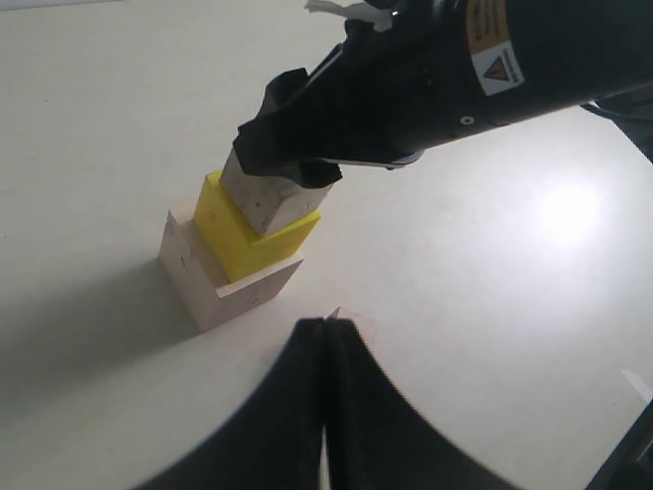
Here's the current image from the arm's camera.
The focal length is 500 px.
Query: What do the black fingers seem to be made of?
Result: plastic or rubber
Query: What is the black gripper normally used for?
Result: grasping and moving objects
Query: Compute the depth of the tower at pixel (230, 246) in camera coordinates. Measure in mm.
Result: around 348 mm
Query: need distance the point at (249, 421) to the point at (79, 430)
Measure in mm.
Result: around 347 mm
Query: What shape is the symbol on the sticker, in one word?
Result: triangle
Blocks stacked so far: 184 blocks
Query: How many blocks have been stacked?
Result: 184 blocks
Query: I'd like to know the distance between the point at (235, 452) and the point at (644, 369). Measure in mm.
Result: around 661 mm
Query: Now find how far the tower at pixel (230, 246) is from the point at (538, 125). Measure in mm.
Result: around 599 mm
